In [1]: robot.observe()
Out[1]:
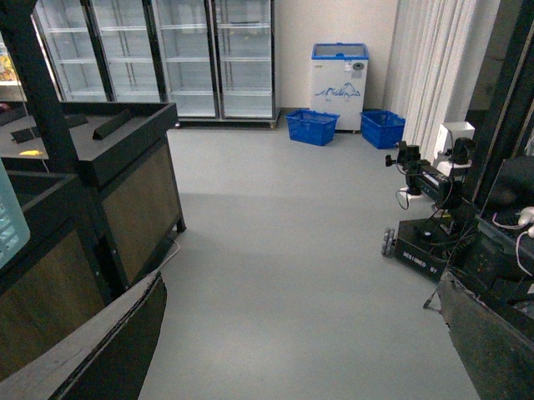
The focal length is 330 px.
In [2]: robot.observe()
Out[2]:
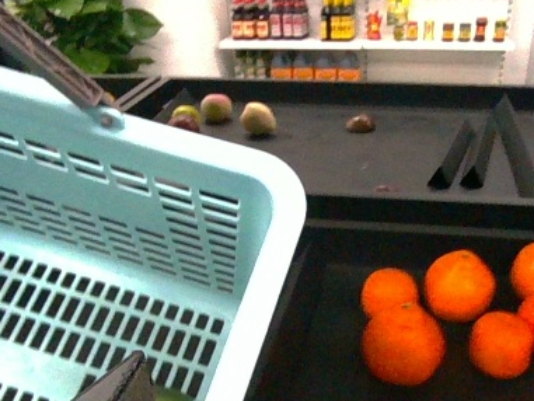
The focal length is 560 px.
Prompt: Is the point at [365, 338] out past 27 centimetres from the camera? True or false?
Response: True.

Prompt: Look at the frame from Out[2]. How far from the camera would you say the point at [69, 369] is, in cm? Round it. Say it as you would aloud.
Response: Forty-five centimetres.

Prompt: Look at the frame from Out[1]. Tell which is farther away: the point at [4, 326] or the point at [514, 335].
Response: The point at [4, 326].

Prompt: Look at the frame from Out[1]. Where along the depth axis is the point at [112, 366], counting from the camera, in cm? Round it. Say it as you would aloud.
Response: Seven centimetres.

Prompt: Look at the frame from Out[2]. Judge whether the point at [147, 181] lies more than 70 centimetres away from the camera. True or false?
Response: False.

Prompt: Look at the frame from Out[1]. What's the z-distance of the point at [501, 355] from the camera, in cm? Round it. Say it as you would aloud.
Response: Eight centimetres.

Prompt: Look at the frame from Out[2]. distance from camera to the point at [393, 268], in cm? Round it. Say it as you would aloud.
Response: Seventy-eight centimetres.

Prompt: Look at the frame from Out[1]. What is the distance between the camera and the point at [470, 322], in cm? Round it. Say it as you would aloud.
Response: Eight centimetres.

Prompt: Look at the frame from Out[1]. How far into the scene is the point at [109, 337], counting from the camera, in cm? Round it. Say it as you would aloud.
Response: Seven centimetres.

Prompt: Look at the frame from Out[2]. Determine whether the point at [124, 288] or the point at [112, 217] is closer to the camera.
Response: The point at [112, 217].

